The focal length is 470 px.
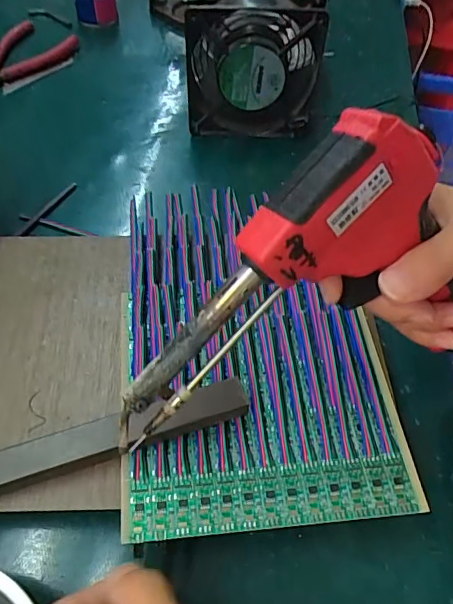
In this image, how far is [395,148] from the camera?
200mm

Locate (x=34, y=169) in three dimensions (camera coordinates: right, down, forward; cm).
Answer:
(-18.9, -13.0, 46.0)

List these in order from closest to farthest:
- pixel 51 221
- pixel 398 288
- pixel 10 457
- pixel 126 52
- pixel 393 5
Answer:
pixel 398 288, pixel 10 457, pixel 51 221, pixel 126 52, pixel 393 5

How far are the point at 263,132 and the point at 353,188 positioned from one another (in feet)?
1.024

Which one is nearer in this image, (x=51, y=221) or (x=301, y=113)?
(x=51, y=221)

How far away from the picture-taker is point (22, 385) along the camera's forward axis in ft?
0.952

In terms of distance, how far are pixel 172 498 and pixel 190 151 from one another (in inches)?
13.36

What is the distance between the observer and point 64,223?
0.415 meters

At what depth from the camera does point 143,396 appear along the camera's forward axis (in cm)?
21.3

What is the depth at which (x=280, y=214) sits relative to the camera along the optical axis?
0.664 ft

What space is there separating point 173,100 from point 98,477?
41.3cm

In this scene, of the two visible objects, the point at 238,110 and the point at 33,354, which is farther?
the point at 238,110

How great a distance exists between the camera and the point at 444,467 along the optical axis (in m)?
0.303

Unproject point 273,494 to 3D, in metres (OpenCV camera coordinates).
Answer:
(0.026, 0.107, 0.259)

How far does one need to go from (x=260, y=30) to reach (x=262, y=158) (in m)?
0.110

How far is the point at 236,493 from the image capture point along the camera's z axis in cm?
25.9

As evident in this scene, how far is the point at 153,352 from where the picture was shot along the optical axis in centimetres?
30.7

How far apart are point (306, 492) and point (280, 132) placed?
355 mm

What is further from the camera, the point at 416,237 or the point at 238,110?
the point at 238,110

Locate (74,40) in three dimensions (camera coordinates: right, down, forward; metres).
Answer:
(-0.175, -0.300, 0.549)

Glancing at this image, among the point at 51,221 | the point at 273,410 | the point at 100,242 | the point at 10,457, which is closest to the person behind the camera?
the point at 10,457

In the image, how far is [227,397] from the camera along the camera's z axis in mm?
270
